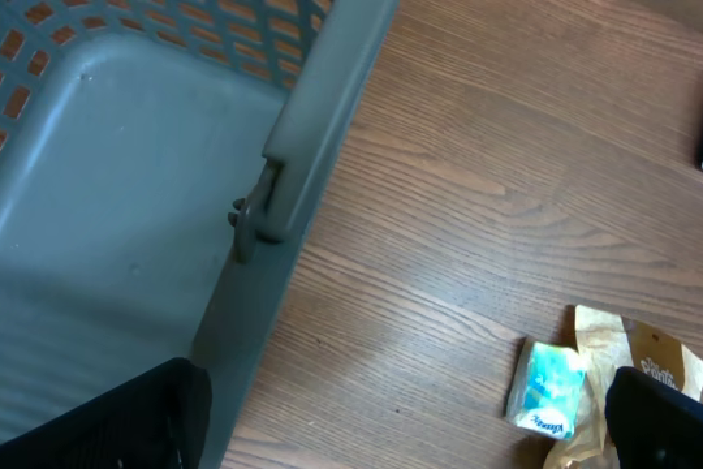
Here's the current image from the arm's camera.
Prompt: Estimate the width of the green packet: is it below 3.3 centimeters?
Response: No.

Prompt: To get to the grey basket at <149, 90> in this view, which way must the green packet slide, left or right?
Response: Left.

